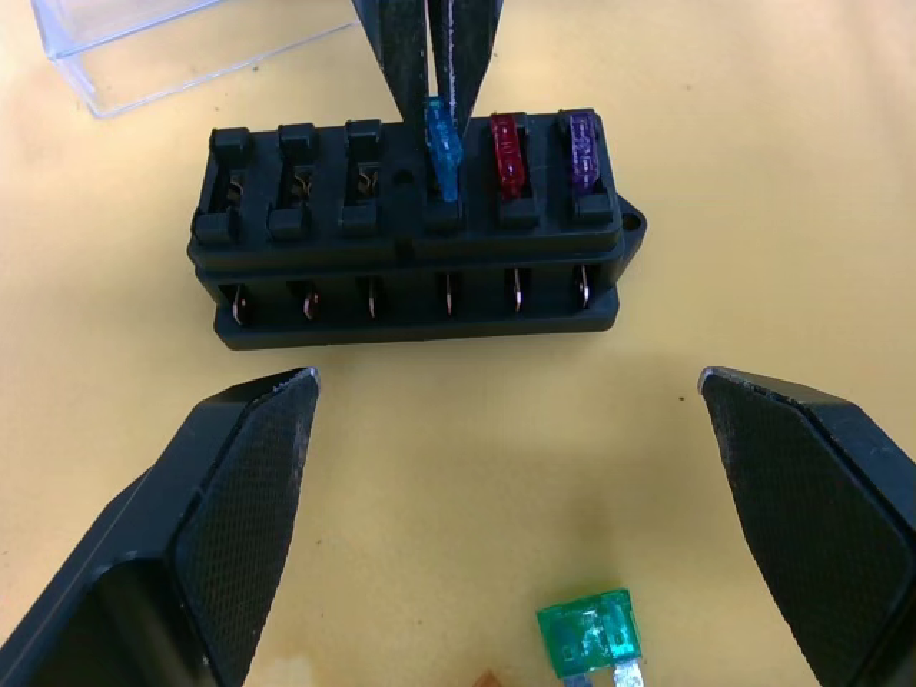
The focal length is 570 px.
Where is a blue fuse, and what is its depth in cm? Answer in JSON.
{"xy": [444, 142], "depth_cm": 10.7}
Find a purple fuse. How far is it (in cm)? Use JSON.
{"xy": [583, 142], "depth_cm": 11.4}
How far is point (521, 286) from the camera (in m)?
0.121
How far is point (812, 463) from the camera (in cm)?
7.1
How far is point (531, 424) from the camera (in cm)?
12.0
